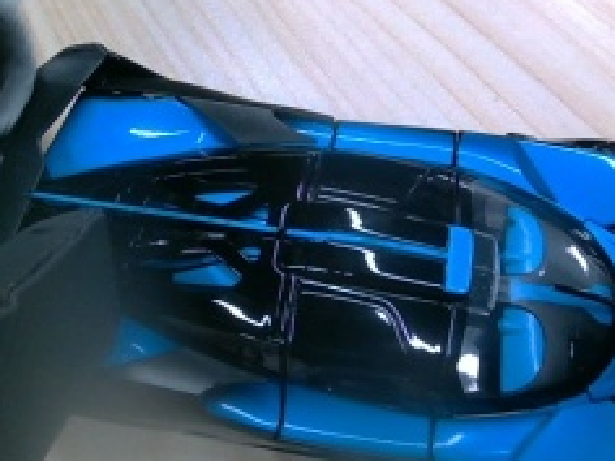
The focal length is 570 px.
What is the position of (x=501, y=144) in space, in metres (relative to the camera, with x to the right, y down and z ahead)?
(0.038, -0.017, 0.110)

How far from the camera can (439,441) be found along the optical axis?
0.297 ft

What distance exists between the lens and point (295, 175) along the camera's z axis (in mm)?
101

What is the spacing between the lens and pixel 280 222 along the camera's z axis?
0.10 m

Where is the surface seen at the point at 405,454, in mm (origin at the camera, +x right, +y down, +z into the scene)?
(16, 35, 91)

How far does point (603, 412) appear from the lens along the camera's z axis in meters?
0.09

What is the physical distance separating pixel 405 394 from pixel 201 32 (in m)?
0.12

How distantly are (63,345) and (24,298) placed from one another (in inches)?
0.42

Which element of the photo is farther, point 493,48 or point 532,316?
point 493,48

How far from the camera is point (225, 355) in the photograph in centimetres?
9.4

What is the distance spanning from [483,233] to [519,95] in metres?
0.06

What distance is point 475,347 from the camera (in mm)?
92

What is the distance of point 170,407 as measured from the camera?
0.317ft

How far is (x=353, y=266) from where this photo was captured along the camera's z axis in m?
0.09

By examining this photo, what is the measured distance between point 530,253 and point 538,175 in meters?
0.02

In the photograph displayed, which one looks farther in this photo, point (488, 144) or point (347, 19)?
point (347, 19)

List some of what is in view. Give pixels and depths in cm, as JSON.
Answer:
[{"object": "blue toy car", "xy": [358, 319], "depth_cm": 9.0}]
